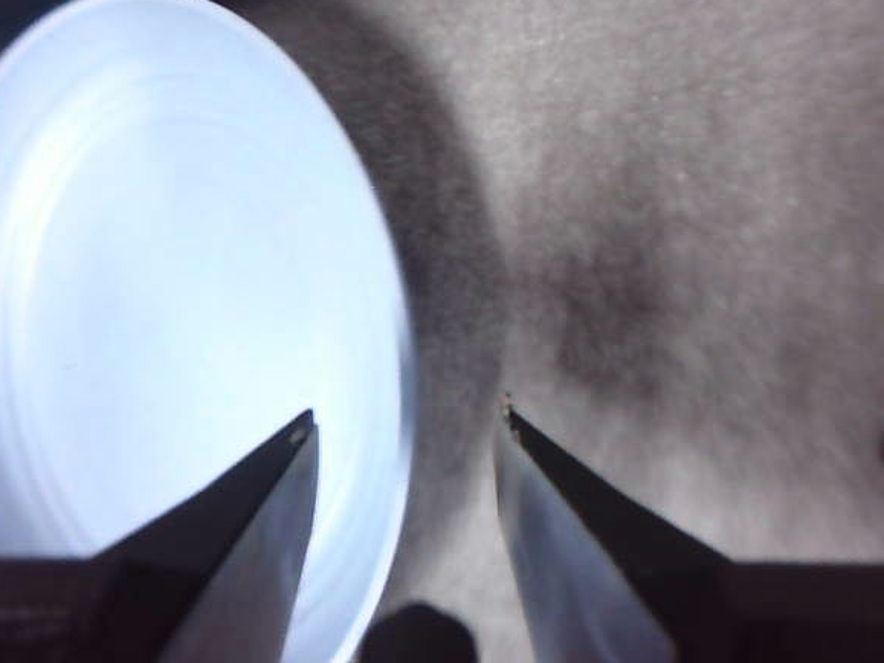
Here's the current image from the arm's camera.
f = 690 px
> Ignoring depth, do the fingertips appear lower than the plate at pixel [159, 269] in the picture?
Yes.
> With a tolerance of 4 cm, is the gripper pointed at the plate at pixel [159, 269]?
No.
